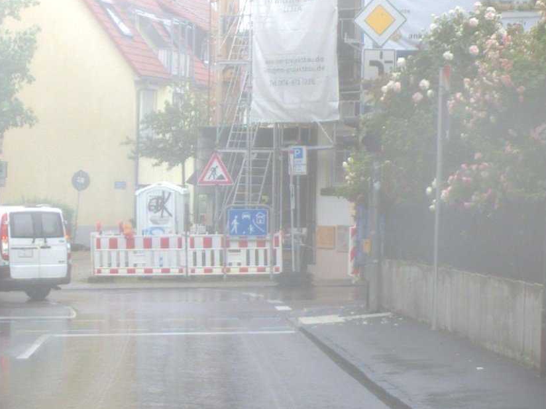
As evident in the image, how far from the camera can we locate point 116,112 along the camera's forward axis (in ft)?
252

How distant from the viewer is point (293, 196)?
51376 mm

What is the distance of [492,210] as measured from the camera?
81.1 feet

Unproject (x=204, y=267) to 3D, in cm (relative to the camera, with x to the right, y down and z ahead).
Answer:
(-154, 140, 5100)

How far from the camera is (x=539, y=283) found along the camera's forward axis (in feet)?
71.7

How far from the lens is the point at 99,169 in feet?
231

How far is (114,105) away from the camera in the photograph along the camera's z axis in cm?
7692

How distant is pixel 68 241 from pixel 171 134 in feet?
118

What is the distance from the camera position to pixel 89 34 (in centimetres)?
7709

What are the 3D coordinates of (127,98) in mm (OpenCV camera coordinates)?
(-4913, -3557, 76810)

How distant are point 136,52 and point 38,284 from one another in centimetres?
3396

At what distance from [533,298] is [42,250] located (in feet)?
72.8

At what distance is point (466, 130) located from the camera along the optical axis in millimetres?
27577

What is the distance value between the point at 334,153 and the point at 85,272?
9727 millimetres

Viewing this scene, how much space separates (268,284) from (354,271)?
1998 millimetres

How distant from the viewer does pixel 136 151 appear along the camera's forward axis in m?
76.8

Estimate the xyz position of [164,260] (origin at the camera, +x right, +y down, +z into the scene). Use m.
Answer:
(-2.46, 1.26, 51.32)
